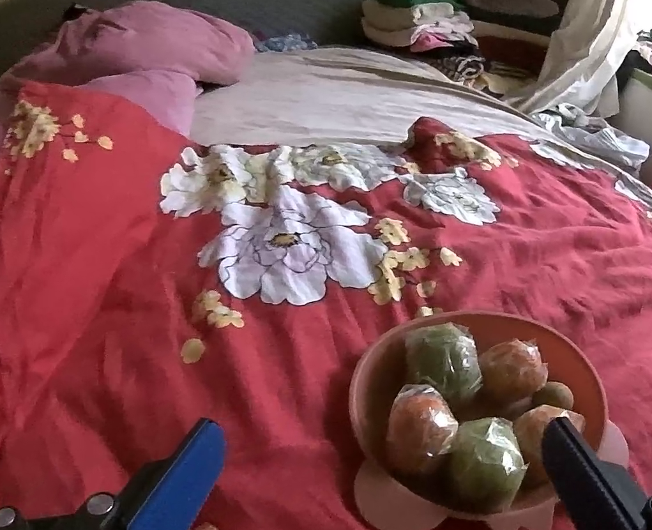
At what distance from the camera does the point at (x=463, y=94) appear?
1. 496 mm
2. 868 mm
2
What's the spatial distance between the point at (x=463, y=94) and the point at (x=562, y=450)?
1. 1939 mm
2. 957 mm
2
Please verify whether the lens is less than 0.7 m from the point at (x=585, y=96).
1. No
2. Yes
1
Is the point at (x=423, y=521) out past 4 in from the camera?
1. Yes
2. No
1
